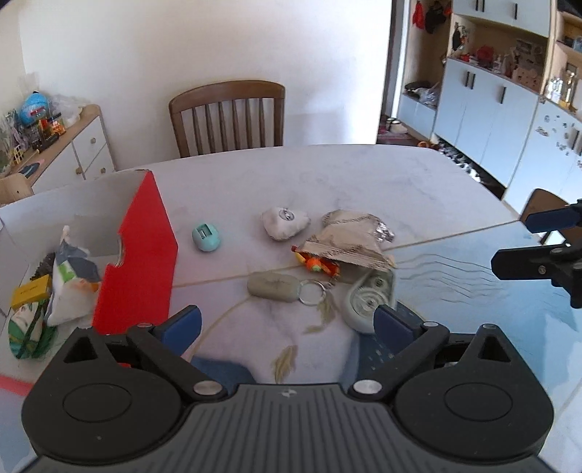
The teal egg-shaped gadget at column 206, row 237 has a width of 3.0 cm.
In this photo, of the red box at column 138, row 254 and the crumpled foil snack bag at column 349, row 240, the one closer to the camera is the red box.
Along the camera's viewing axis, the desk at column 327, row 182 is 41.8 cm out.
Depth-wise, of the white printed pouch at column 71, row 284 and the teal egg-shaped gadget at column 206, row 237, the nearer is the white printed pouch.
The distance from the orange toy at column 317, row 263 to the teal egg-shaped gadget at column 206, row 237 is 12.7 cm.
